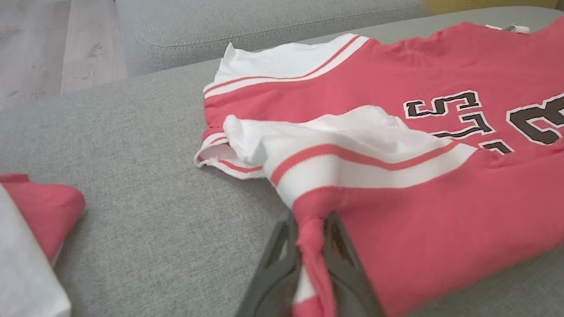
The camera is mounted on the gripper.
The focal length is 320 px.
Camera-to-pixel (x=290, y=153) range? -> 10.0 centimetres
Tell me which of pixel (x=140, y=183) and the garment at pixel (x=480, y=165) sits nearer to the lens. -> the garment at pixel (x=480, y=165)
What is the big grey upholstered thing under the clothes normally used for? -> It is normally used for sitting or lounging on.
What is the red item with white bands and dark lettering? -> A sports jersey
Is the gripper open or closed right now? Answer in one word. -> Closed
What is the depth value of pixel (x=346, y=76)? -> 27.2 centimetres
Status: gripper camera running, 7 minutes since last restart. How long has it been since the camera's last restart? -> 7 minutes
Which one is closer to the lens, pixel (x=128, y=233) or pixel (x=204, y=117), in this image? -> pixel (x=128, y=233)
